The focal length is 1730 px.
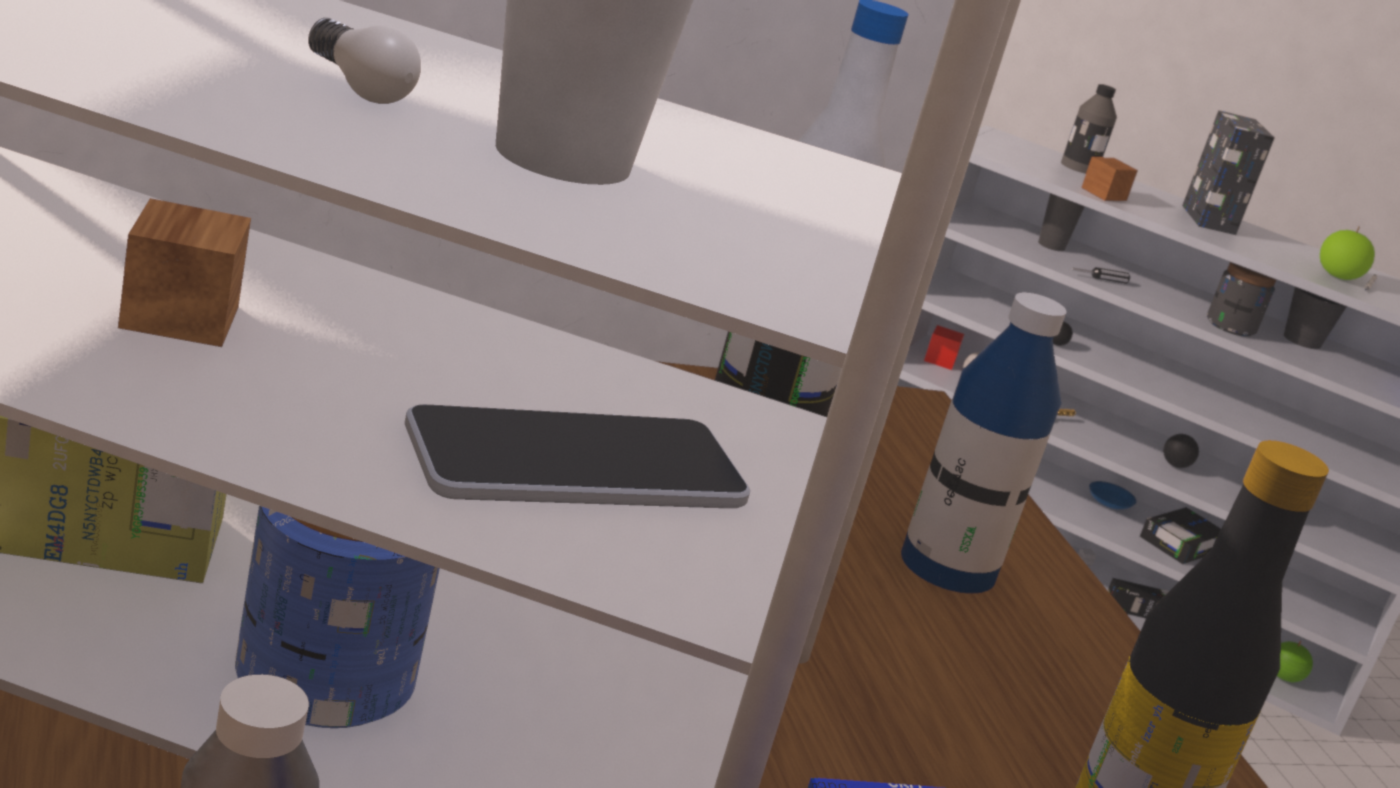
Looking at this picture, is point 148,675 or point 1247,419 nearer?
point 148,675

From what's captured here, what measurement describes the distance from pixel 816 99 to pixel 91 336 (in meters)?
0.711

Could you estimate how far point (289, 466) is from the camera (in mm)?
706

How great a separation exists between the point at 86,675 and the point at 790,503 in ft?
1.052

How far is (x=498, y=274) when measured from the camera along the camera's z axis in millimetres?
1342

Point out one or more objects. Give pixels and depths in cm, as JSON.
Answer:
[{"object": "bottle", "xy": [988, 453], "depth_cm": 99.5}, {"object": "bulb", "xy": [369, 58], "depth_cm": 70.4}]

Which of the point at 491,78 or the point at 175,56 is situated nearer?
the point at 175,56

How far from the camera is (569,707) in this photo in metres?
0.829

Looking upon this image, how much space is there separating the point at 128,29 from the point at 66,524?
24.2 centimetres

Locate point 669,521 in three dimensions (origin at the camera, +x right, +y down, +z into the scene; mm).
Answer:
(-13, 54, 741)

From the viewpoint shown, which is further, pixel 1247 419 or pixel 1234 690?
pixel 1247 419

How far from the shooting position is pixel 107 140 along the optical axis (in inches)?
47.81

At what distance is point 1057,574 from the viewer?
1.085 meters

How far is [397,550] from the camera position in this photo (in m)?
0.677

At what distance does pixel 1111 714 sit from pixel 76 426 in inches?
18.18

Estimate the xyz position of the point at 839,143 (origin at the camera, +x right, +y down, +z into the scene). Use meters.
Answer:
(0.082, -0.147, 1.018)

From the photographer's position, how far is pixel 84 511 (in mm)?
823

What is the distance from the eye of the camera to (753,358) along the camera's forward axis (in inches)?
42.01
